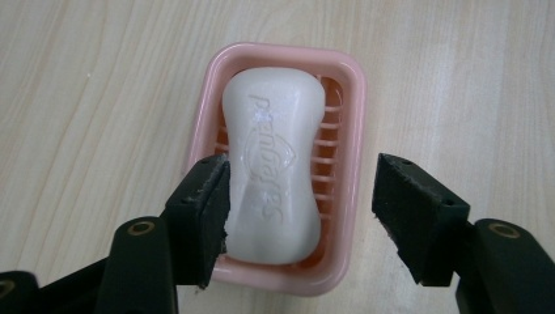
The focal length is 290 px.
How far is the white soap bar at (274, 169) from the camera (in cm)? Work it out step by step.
Real span ≈ 8.8 cm
Opposite edges: (274, 68), (274, 264)
Apparent span = 264 − 68 = 196 px
Depth = focal length × real span / apparent span = 290 × 8.8 / 196 = 13.0 cm
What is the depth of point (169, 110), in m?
0.181
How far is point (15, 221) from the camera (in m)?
0.177
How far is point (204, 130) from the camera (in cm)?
14.5
